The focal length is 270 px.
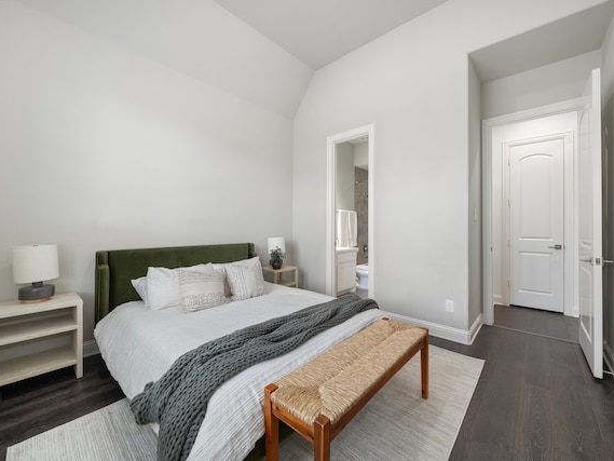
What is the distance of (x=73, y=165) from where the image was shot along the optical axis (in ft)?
8.02

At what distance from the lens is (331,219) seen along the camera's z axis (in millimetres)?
3757

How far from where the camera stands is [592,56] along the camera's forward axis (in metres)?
2.51

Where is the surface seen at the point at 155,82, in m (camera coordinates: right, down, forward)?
(-1.57, -1.55, 2.91)

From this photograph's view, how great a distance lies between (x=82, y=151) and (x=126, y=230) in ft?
2.55

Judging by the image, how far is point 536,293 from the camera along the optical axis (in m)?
3.67

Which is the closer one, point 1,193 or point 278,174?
point 1,193

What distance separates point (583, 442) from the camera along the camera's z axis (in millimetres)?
1430

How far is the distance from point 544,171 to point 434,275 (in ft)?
7.89

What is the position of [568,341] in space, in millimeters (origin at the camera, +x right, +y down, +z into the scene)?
(2640, 1122, 2654)

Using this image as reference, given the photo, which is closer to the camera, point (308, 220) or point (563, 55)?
point (563, 55)

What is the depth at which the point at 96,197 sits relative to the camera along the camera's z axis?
2.57 meters

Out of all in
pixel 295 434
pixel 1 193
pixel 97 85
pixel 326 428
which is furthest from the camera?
pixel 97 85

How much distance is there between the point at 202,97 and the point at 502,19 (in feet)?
10.3

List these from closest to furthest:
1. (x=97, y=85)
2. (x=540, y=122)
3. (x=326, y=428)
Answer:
1. (x=326, y=428)
2. (x=97, y=85)
3. (x=540, y=122)

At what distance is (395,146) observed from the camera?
309 centimetres

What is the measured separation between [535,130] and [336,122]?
2.76m

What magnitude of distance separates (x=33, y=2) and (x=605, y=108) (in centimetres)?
477

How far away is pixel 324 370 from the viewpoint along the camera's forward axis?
4.64 ft

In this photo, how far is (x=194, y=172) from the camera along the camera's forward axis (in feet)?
10.6

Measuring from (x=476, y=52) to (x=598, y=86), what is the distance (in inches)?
41.3

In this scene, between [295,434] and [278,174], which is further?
[278,174]

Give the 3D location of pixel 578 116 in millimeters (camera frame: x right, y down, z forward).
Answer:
(2588, -1086, 2496)
